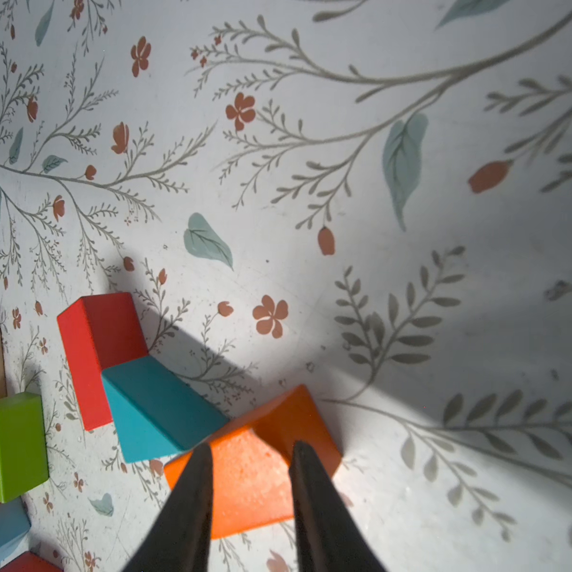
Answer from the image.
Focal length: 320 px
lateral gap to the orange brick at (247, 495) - 0.3 centimetres left.
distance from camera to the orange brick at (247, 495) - 10.6 centimetres.
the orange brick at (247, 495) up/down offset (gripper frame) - 1.8 centimetres down.
